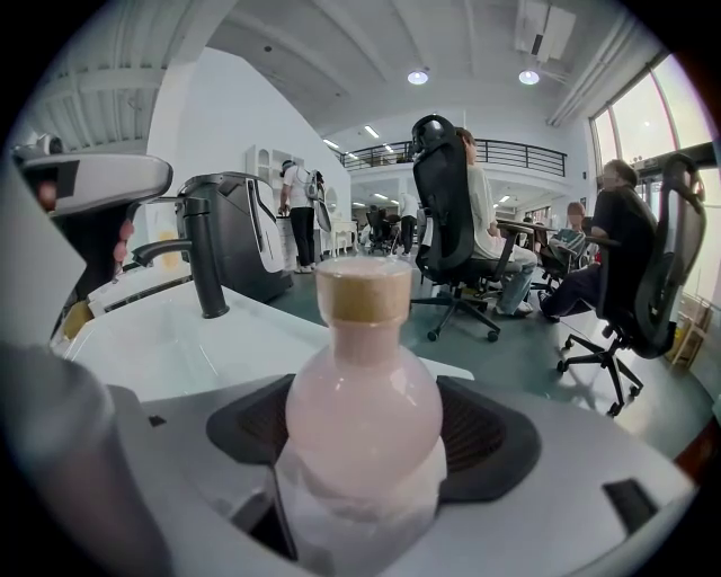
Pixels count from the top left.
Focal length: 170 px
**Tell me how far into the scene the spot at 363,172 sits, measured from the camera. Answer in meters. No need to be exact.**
about 5.47 m

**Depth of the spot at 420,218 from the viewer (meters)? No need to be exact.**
about 1.62 m

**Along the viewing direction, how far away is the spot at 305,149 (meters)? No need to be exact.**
about 2.58 m

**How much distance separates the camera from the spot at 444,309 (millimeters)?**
about 1252 mm

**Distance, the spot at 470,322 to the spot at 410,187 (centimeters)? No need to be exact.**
about 590 cm

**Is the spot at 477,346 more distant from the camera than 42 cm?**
yes

